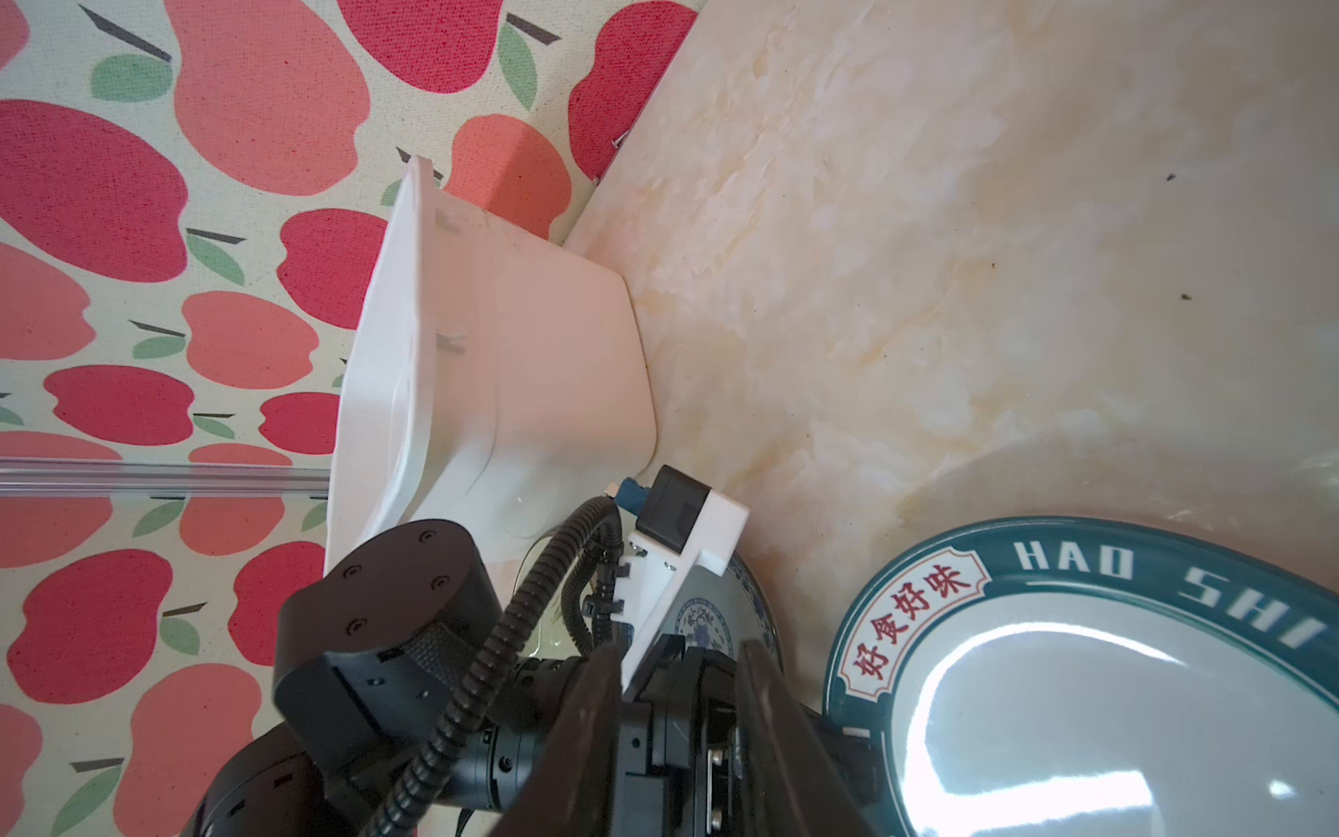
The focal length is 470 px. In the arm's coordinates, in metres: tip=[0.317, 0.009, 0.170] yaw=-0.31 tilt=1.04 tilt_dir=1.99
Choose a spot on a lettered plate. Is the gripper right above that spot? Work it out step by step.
Lettered plate: pixel (1081, 675)
Going straight down, the gripper lands at: (947, 603)
Offset right in the image ≈ 0.037 m
Offset up in the image ≈ -0.018 m
Image right, in the arm's axes = (cos(yaw), sin(yaw)) = (cos(-0.31), sin(-0.31)) = (0.952, -0.305)
Image up, in the arm's axes = (-sin(yaw), cos(yaw)) = (0.305, 0.952)
Move = offset right × image right + offset up × image up = 0.037 × (0.952, -0.305) + (-0.018) × (0.305, 0.952) = (0.030, -0.028) m
Target = tip + move = (0.317, 0.009) + (0.030, -0.028) = (0.347, -0.019) m
Distance to move = √(0.030² + (-0.028)²) = 0.041 m
Lined up (within 0.02 m)? 0.041 ≥ 0.02, so no
